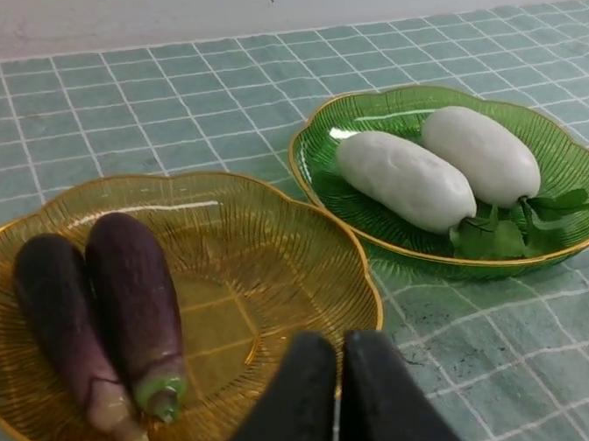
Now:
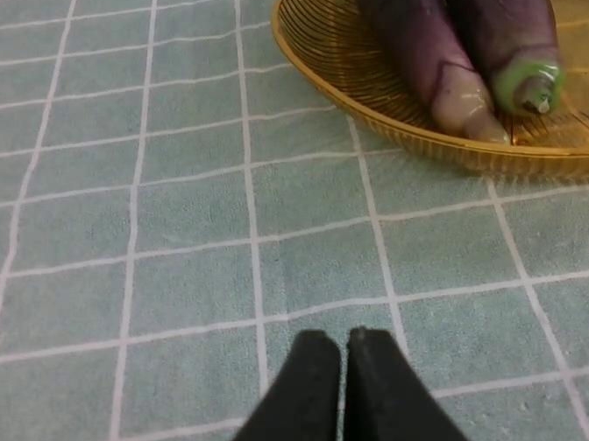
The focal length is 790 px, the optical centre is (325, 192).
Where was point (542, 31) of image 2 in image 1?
[170, 343]
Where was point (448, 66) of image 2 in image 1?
[96, 381]
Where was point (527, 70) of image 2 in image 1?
[156, 385]
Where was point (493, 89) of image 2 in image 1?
[134, 396]
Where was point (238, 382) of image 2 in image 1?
out of view
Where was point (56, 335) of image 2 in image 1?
out of view
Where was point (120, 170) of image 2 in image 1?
out of view
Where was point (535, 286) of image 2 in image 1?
out of view
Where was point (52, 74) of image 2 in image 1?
out of view
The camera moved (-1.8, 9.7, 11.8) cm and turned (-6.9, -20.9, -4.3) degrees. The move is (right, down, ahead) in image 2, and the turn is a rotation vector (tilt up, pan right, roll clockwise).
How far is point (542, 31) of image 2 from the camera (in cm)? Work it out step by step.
Same point in image 1: (170, 343)
Lens distortion: small
Corrected for the turn = (170, 343) rotated by (6.9, 20.9, 4.3) degrees = (455, 244)
Disparity in y = 244 - 31 = 213 px
Pixels from centre = 244 - 192 = 52 px
Depth = (focal length * move down - pixels from centre * move ahead) / disparity = (790 * 9.7 - 52 * 11.8) / 213 = (7663 - 613.6) / 213 = 7049.4 / 213 = 33.1 cm
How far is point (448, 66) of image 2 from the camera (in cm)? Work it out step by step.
Same point in image 1: (96, 381)
Lens distortion: small
Corrected for the turn = (96, 381) rotated by (6.9, 20.9, 4.3) degrees = (383, 271)
Disparity in y = 271 - 66 = 205 px
Pixels from centre = 271 - 192 = 79 px
Depth = (focal length * move down - pixels from centre * move ahead) / disparity = (790 * 9.7 - 79 * 11.8) / 205 = (7663 - 932.2) / 205 = 6730.8 / 205 = 32.8 cm
